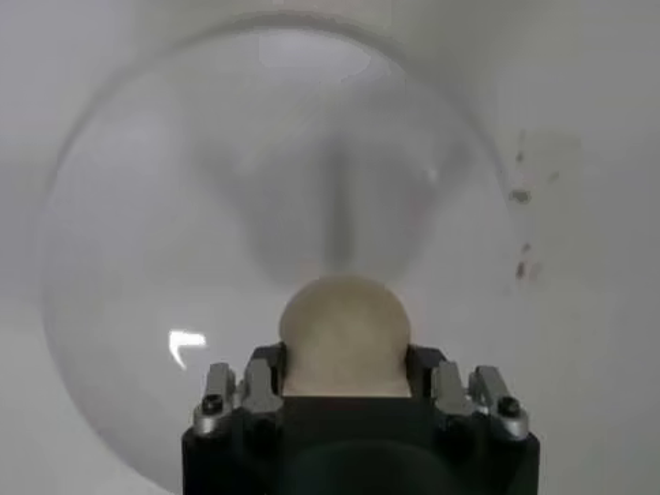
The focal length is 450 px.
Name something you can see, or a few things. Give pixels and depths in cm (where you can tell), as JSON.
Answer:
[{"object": "plate", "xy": [157, 240], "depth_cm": 29.9}, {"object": "baozi", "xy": [344, 333]}]

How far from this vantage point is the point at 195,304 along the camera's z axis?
307 millimetres

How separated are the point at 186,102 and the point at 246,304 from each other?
13.8cm

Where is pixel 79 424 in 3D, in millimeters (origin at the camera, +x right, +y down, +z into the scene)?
(-171, 121, 303)

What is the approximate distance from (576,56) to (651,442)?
31.9cm

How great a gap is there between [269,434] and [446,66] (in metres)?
0.290

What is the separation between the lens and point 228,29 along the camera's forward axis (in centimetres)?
31.1

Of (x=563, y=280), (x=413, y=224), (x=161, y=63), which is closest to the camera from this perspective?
(x=161, y=63)

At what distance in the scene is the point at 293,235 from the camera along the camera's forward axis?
12.36 inches

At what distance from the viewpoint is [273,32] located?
11.37 inches

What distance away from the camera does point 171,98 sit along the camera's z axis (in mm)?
285

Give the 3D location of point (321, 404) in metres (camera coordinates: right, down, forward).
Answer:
(-0.003, 0.056, 0.162)

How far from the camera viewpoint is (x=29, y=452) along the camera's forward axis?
29.9cm

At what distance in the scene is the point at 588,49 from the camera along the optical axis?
35.0 centimetres

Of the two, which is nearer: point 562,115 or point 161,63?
point 161,63

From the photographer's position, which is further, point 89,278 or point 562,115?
point 562,115

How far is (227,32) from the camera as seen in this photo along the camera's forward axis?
1.019 feet

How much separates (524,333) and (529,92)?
0.601ft
